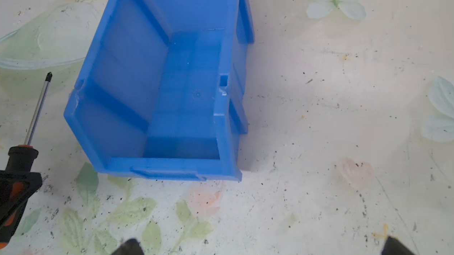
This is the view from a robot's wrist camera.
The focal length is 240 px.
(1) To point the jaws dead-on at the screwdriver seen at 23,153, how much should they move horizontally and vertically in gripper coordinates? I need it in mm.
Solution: Left 260 mm, then down 71 mm.
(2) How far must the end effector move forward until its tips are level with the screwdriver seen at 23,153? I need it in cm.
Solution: 16.1 cm.
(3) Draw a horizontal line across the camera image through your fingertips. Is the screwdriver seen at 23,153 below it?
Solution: No.
